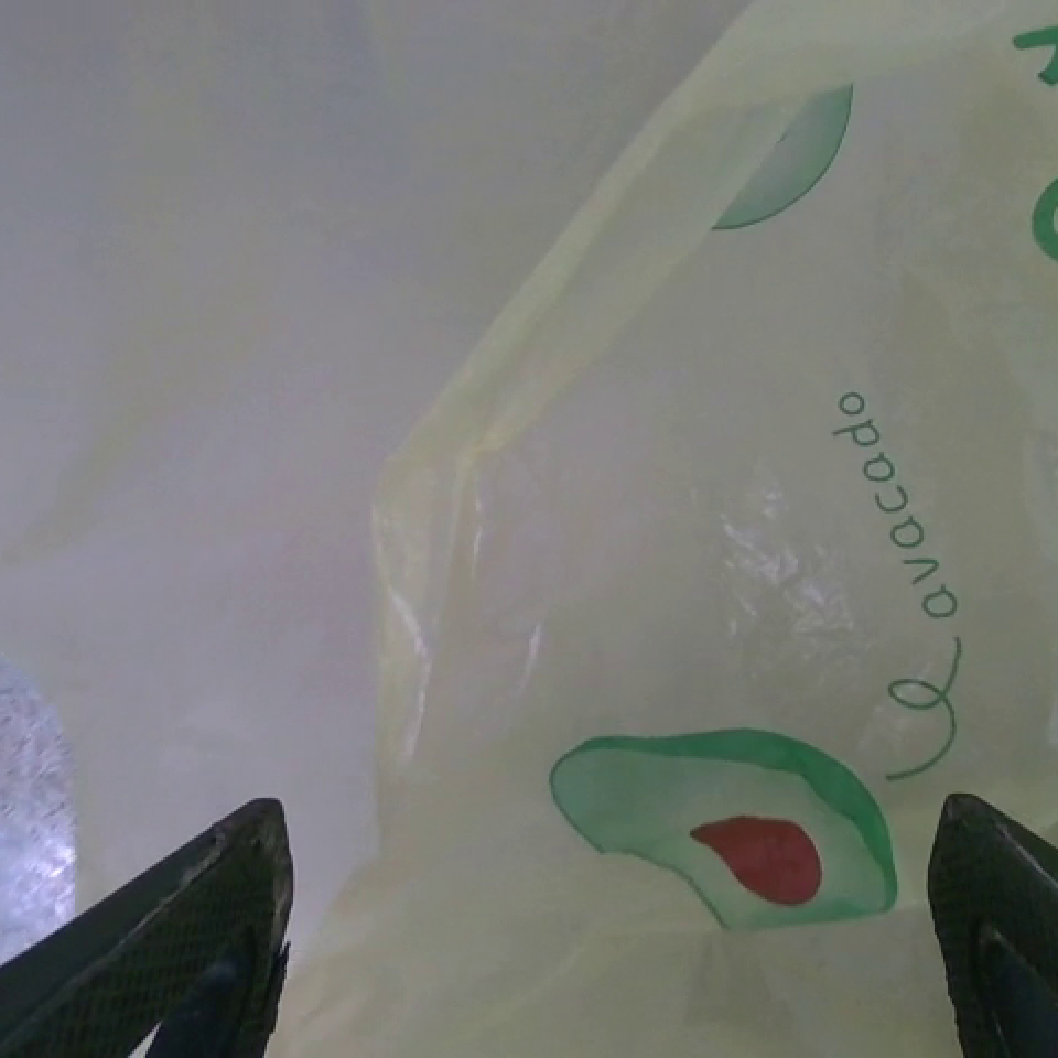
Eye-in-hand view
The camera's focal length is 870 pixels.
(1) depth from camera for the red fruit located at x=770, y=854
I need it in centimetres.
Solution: 14.3 cm
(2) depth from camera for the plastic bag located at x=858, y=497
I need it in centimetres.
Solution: 15.3 cm
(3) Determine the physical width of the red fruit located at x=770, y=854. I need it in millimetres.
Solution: 18 mm
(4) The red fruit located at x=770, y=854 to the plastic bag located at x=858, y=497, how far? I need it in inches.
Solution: 2.5 in
